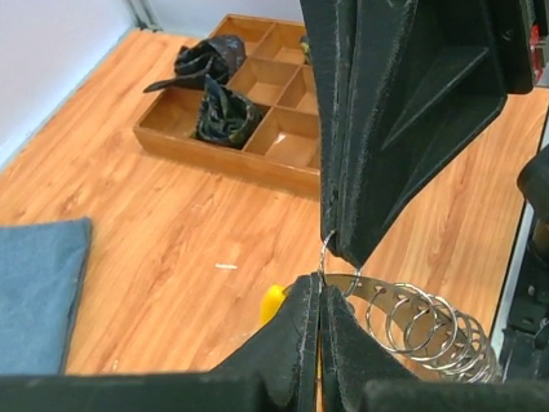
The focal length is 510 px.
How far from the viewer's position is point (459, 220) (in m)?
0.554

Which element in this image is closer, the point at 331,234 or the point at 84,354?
the point at 331,234

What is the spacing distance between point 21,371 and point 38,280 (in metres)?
0.110

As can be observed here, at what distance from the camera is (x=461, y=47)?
16.0cm

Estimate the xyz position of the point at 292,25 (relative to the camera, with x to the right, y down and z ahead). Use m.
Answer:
(0.028, -0.268, 0.760)

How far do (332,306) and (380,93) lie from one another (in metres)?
0.061

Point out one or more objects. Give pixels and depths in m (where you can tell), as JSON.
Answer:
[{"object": "wooden compartment tray", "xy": [239, 147], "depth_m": 0.646}, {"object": "keyring", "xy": [417, 322]}]

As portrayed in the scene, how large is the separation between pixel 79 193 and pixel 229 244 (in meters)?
0.247

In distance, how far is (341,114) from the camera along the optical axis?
0.150 meters

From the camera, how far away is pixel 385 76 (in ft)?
0.453

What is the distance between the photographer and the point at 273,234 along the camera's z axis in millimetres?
600

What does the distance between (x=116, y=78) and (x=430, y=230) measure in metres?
0.579

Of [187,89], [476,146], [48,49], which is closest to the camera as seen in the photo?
[476,146]

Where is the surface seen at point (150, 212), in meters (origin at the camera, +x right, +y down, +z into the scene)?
(-0.158, 0.009, 0.665)

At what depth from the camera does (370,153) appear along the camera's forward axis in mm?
147

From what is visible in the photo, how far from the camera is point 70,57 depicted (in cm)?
87.2

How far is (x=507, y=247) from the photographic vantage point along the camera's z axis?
0.522 meters

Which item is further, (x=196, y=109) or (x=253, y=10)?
(x=253, y=10)
